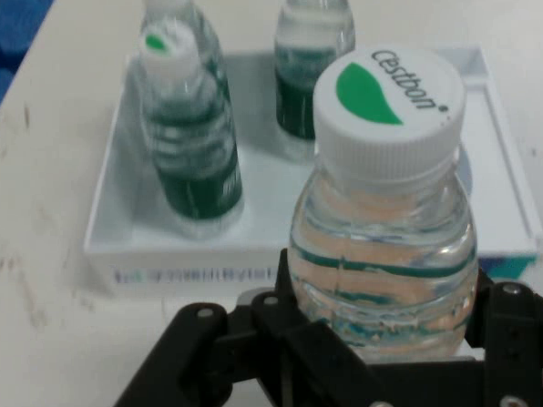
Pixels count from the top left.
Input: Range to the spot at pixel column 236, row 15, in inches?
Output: 23.7 in
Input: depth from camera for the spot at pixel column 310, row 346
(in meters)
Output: 0.114 m
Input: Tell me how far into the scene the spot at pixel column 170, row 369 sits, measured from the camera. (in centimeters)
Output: 11.6 cm
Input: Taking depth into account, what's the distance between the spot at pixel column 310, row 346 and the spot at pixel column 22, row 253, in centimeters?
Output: 36.7 cm
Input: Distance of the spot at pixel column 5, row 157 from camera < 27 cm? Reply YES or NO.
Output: NO
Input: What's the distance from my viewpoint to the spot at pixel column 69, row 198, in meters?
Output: 0.458 m
